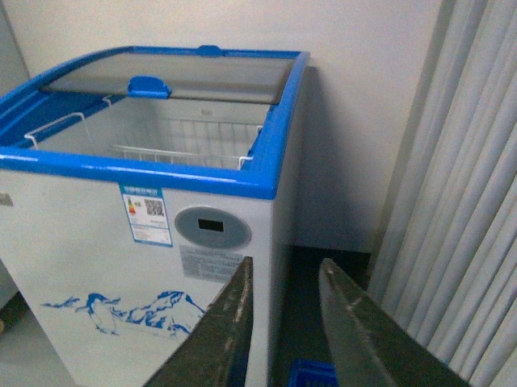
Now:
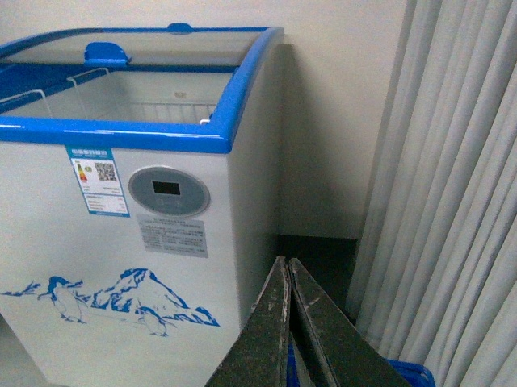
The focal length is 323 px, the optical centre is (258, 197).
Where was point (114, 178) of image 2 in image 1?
[161, 213]
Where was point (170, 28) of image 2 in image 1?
[200, 50]
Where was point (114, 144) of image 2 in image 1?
[165, 185]
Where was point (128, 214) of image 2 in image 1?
[171, 244]
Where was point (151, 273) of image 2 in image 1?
[187, 296]
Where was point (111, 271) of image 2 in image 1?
[148, 292]
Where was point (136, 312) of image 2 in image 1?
[169, 328]
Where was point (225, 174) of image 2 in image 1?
[268, 217]
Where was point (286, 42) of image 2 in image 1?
[311, 64]
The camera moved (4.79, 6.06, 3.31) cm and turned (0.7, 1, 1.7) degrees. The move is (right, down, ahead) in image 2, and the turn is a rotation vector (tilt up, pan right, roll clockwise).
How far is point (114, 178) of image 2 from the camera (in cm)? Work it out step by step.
In image 1: (161, 213)
Lens distortion: small
With the camera's turn undone = (161, 213) rotated by (-0.7, -1, -1.7) degrees = (155, 220)
Disparity in y = 220 - 178 = 42 px
Pixels from centre = 220 - 197 = 23 px
Depth = (focal length * move down - pixels from centre * move ahead) / disparity = (323 * 6.06 - 23 * 3.31) / 42 = (1957.38 - 76.13) / 42 = 1881.25 / 42 = 44.8 cm
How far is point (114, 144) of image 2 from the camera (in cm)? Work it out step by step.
In image 1: (165, 185)
Lens distortion: small
With the camera's turn undone = (165, 185) rotated by (-0.7, -1, -1.7) degrees = (159, 192)
Disparity in y = 192 - 144 = 48 px
Pixels from centre = 192 - 197 = -5 px
Depth = (focal length * move down - pixels from centre * move ahead) / disparity = (323 * 6.06 - (-5) * 3.31) / 48 = (1957.38 - (-16.55)) / 48 = 1973.93 / 48 = 41.1 cm
